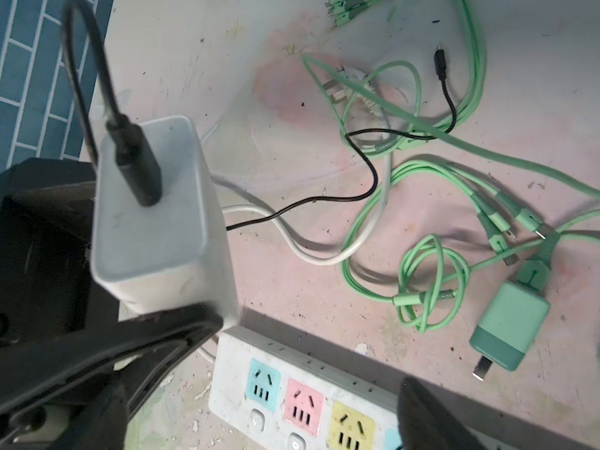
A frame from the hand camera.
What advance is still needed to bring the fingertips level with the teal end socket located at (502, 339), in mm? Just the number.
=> 87
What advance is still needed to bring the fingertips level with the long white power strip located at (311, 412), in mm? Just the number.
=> 117
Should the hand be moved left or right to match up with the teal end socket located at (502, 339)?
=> right
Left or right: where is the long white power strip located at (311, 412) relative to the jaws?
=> right
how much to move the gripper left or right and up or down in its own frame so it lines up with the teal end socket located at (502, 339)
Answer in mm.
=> 151 to the right; 75 down
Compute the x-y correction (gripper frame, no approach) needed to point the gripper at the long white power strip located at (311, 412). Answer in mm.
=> 47 to the right; 184 down
